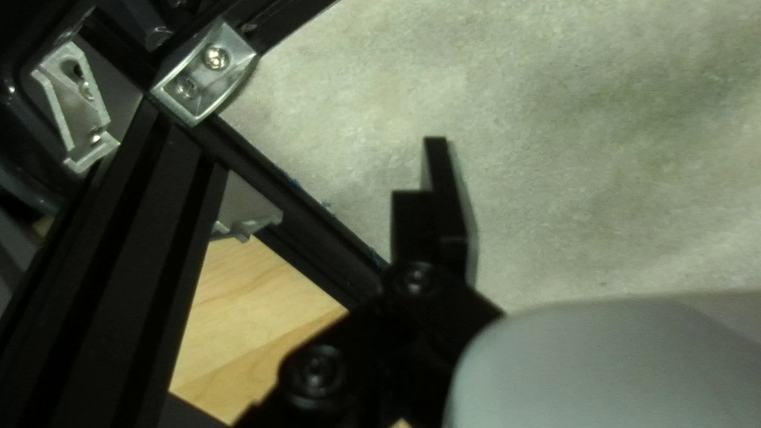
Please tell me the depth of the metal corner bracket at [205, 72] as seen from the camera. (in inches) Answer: ~8.9 inches
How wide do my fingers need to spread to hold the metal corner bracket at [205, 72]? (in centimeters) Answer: ~2.0 centimeters
